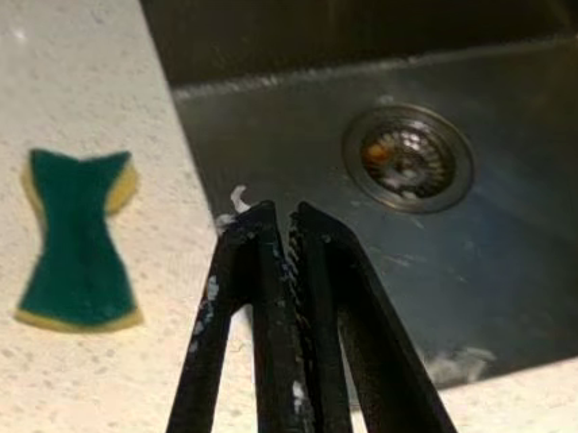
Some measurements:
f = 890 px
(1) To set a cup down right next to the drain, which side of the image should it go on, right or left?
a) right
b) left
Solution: a
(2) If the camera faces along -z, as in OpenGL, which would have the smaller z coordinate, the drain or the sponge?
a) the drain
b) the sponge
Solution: a
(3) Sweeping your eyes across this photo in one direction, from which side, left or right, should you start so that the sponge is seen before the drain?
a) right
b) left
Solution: b
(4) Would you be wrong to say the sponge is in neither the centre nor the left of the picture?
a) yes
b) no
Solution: a
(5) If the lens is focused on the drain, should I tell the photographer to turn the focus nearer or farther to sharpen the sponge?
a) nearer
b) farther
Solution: a
